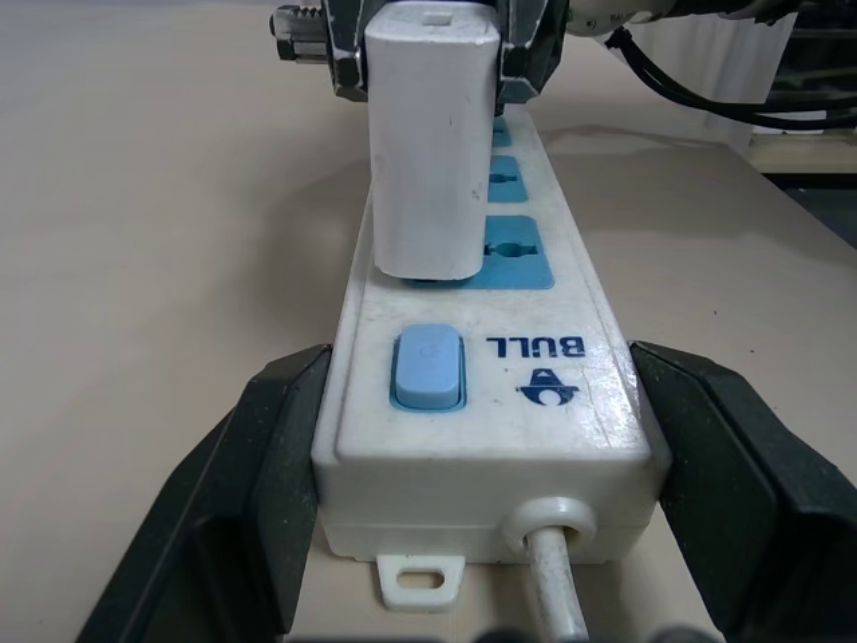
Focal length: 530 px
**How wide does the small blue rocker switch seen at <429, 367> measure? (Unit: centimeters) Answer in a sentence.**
The real width of the small blue rocker switch seen at <429, 367> is roughly 1.3 cm.

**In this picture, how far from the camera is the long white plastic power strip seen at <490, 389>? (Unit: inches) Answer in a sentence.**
The long white plastic power strip seen at <490, 389> lies at roughly 3.6 in from the camera.

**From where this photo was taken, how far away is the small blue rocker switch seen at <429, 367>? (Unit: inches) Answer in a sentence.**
The depth of the small blue rocker switch seen at <429, 367> is 3.6 in.

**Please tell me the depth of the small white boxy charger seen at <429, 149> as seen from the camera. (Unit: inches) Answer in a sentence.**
From the lens, the small white boxy charger seen at <429, 149> is about 3.5 in away.

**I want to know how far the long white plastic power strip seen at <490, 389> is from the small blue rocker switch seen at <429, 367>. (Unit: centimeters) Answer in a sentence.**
The direct distance between the long white plastic power strip seen at <490, 389> and the small blue rocker switch seen at <429, 367> works out to 1.1 cm.

